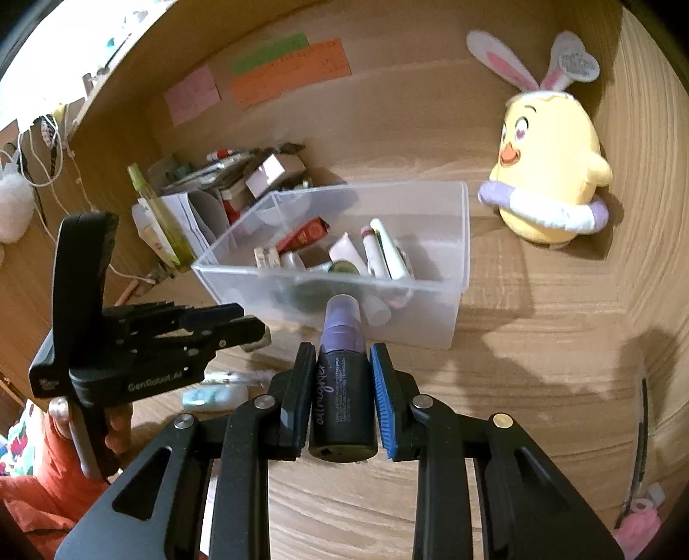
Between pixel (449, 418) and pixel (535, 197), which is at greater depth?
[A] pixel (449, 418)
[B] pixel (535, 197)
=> [B]
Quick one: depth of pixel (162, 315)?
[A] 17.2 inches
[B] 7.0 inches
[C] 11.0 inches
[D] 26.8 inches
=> [B]
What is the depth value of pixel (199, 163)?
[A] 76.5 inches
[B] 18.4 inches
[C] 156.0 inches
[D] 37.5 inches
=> [B]
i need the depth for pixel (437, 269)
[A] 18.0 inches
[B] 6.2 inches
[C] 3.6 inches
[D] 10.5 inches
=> [D]
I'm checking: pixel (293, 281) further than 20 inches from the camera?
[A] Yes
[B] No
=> [B]
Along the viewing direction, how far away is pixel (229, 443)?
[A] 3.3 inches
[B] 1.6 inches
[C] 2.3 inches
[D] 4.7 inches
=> [C]
